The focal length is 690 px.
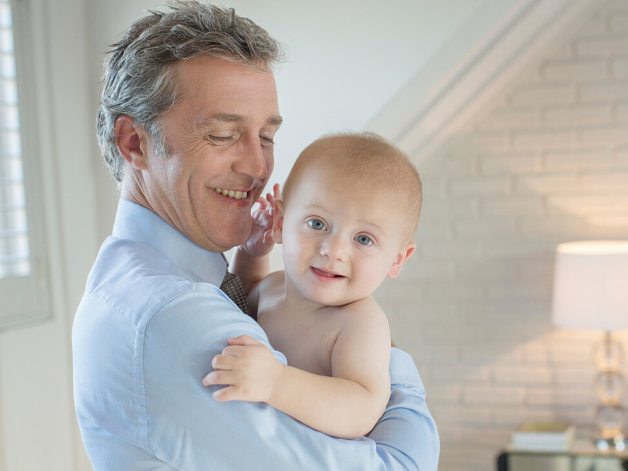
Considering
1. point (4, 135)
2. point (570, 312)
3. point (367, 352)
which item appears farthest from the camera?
point (570, 312)

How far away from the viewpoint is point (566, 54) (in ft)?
10.7

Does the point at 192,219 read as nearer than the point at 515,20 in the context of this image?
Yes

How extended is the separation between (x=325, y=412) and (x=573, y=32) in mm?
2898

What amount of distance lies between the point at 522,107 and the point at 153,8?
2.05 meters

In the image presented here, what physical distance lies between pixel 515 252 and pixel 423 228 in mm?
466

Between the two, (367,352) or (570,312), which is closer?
(367,352)

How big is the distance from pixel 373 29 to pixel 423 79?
174mm

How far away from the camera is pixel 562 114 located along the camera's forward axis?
3.29m

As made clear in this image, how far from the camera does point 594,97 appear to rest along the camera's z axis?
3.24 m

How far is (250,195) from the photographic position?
3.66 feet

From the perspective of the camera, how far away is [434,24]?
167 centimetres

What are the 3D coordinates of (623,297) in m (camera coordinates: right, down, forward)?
(1.31, 0.26, 2.89)

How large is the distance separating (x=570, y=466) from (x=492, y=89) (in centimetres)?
171

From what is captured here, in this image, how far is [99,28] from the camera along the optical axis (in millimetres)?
2199

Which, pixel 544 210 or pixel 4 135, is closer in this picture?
pixel 4 135

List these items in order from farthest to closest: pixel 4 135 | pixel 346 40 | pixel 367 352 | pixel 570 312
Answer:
1. pixel 570 312
2. pixel 4 135
3. pixel 346 40
4. pixel 367 352

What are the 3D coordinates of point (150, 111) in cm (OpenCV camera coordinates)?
(-25, -19, 105)

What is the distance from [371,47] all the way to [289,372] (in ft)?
3.52

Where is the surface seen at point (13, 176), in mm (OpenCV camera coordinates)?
(-941, -185, 2181)

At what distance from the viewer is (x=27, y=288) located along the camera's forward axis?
2.22 metres

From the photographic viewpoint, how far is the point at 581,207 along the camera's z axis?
3271 millimetres

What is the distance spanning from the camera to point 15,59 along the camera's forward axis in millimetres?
2164
